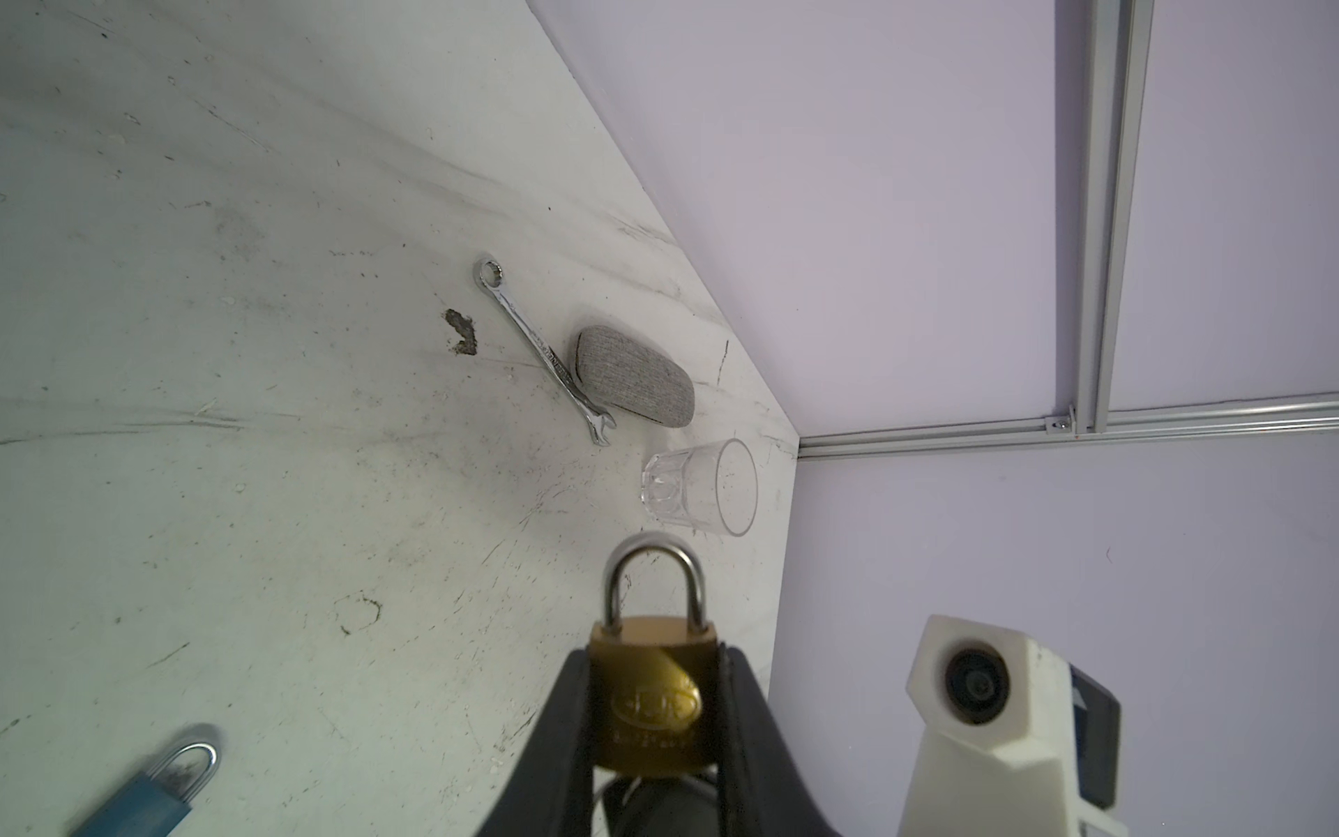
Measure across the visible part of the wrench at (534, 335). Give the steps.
Real span ≈ 16.5 cm
Endpoints: (478, 260), (605, 432)
Apparent span = √((605 − 478)² + (432 − 260)²) = 214 px
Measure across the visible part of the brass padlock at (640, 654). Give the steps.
Real span ≈ 2.4 cm
Endpoints: (588, 654), (717, 654)
Apparent span = 717 − 588 = 129 px
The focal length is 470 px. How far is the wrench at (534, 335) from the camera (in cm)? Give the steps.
Depth = focal length × real span ÷ apparent span = 470 × 16.5 ÷ 214 = 36.2 cm
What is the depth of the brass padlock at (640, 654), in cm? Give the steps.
Depth = focal length × real span ÷ apparent span = 470 × 2.4 ÷ 129 = 8.7 cm
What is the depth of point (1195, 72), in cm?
33.5
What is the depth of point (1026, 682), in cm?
12.7
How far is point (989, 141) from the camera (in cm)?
41.4
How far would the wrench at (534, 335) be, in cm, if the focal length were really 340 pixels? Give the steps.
Depth = focal length × real span ÷ apparent span = 340 × 16.5 ÷ 214 = 26.2 cm
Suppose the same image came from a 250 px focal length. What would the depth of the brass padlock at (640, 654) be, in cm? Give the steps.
Depth = focal length × real span ÷ apparent span = 250 × 2.4 ÷ 129 = 4.7 cm
